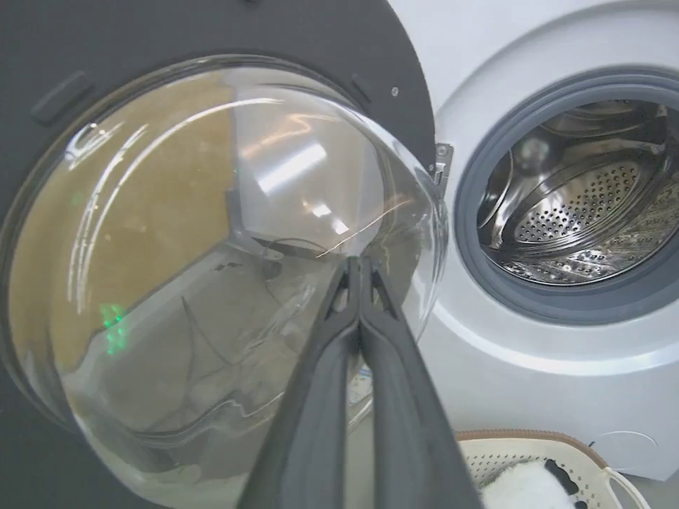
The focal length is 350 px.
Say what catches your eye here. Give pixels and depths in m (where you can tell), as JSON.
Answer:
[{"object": "washing machine door", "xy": [187, 232]}, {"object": "white washing machine", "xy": [624, 367], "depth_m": 0.467}, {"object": "cream basket", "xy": [533, 442], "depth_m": 0.505}]

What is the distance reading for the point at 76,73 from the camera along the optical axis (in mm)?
162

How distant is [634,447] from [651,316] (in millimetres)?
266

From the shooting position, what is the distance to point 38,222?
16.5cm

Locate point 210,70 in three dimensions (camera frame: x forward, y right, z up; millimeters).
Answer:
(189, -71, 101)

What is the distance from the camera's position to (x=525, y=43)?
1.106 feet

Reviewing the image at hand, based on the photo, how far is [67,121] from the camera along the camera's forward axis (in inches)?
6.55

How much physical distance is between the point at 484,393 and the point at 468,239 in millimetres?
280

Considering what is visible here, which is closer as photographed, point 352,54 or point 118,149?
point 118,149

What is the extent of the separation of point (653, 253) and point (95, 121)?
61.2 cm

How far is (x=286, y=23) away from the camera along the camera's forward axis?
0.21 meters

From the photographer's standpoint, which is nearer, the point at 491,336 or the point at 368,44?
the point at 368,44

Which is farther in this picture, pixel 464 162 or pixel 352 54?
pixel 464 162

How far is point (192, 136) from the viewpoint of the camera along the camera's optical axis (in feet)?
0.59

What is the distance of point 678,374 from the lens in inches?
17.32

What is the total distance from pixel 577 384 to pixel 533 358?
0.250 feet

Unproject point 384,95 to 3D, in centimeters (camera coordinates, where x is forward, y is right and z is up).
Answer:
(27.1, 3.5, 12.8)

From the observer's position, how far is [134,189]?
0.17m
